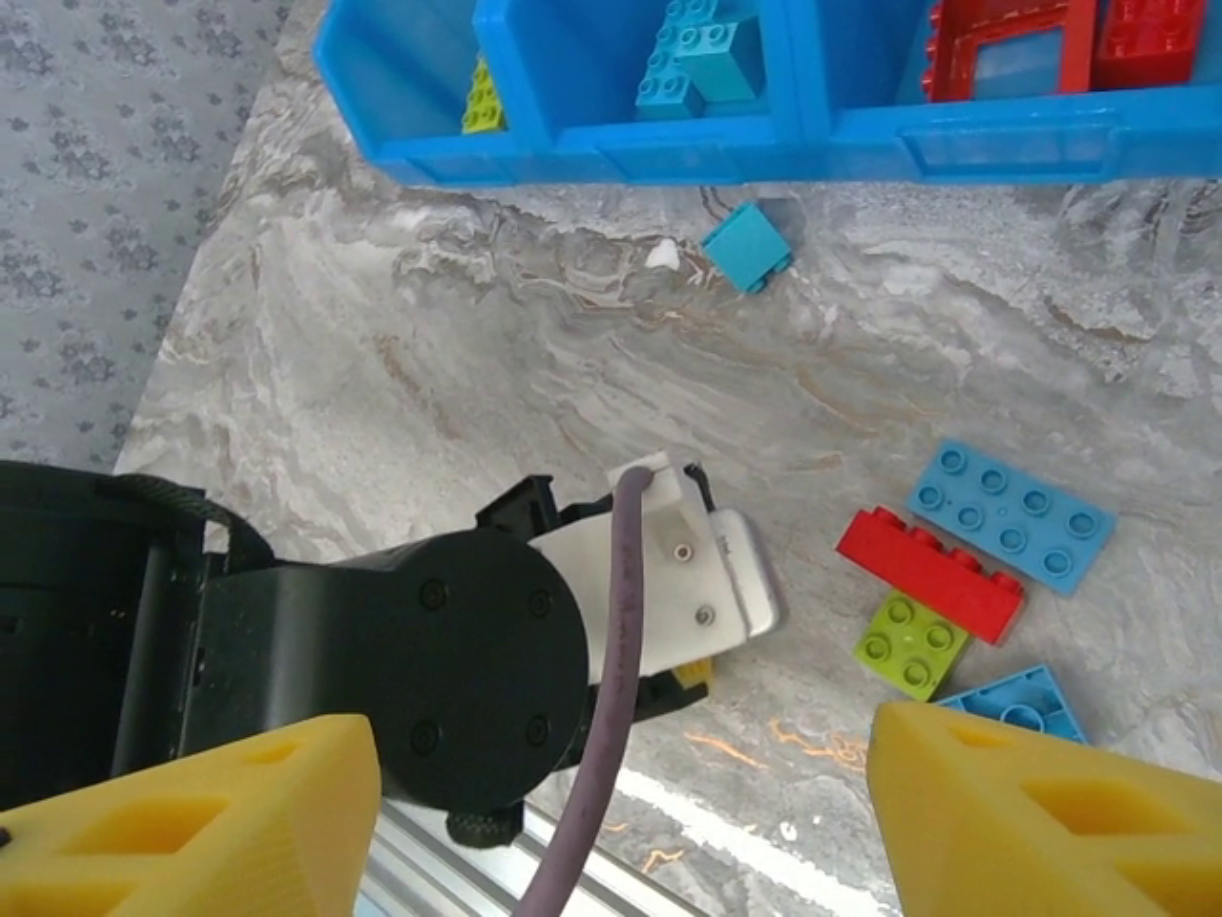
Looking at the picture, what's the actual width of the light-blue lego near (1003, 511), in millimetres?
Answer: About 31 mm
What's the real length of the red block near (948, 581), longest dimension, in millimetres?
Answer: About 63 mm
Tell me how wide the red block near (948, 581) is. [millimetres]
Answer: About 20 mm
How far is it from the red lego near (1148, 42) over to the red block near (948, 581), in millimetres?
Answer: About 220 mm
